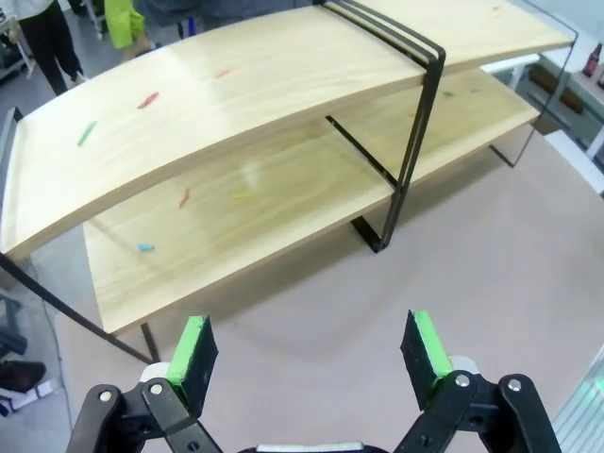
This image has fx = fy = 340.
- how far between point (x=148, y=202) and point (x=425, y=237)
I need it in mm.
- 456 mm
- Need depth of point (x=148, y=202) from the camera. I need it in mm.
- 434 mm
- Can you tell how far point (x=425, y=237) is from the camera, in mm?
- 584 mm
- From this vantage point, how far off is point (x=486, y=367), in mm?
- 457 mm
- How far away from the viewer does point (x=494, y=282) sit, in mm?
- 534 mm
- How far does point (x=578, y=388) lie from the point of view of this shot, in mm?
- 414 mm
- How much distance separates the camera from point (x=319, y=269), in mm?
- 556 mm
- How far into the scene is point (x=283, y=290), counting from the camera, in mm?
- 537 mm
